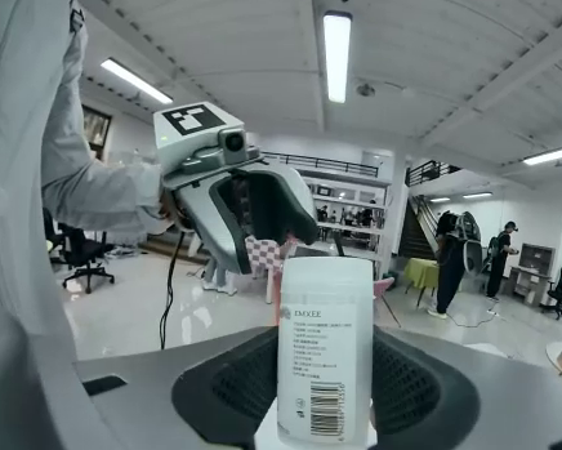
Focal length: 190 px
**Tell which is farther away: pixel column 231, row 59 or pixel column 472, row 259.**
pixel column 231, row 59

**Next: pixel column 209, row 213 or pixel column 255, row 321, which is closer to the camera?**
pixel column 209, row 213

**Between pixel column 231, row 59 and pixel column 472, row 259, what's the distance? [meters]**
4.14

